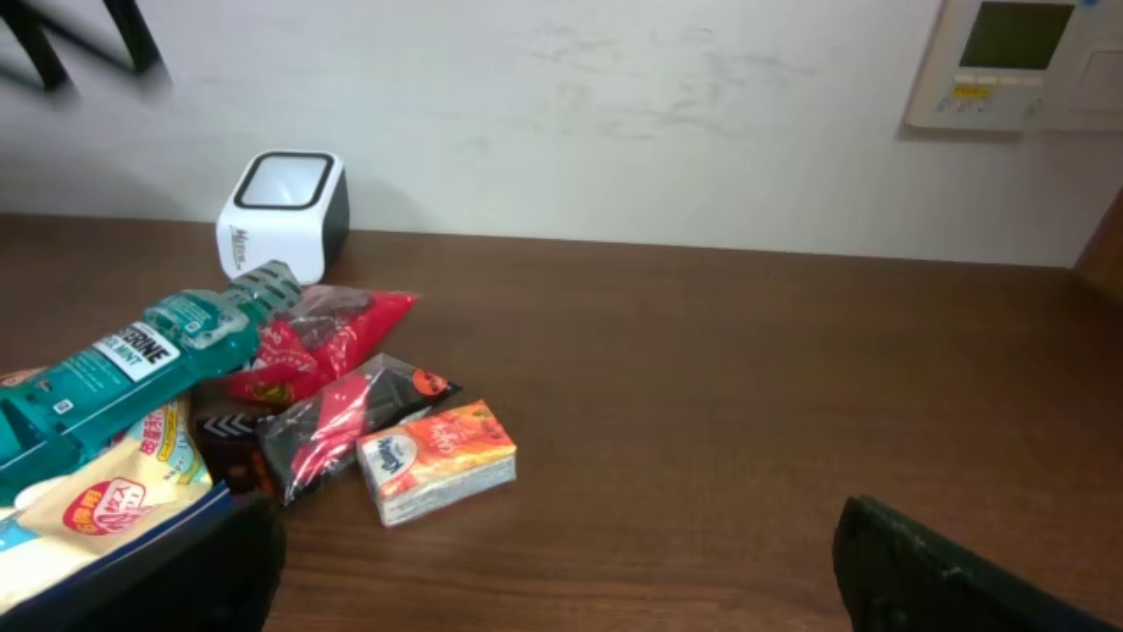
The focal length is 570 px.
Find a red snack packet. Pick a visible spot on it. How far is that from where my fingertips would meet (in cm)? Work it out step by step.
Where the fingertips would meet: at (555, 523), depth ≈ 9.5 cm
Red snack packet: at (321, 336), depth ≈ 37.5 cm
Forward = object depth - fingertip depth = 37.5 - 9.5 = 28.0 cm
Right of the fingertips ≈ -15.4 cm
Down from the fingertips ≈ -2.0 cm
Total distance = √(forward² + right² + down²) = √(28.0² + (-15.4)² + (-2.0)²) = 32.0 cm
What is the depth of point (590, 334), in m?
0.463
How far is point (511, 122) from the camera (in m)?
0.576
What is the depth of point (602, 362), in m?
0.431
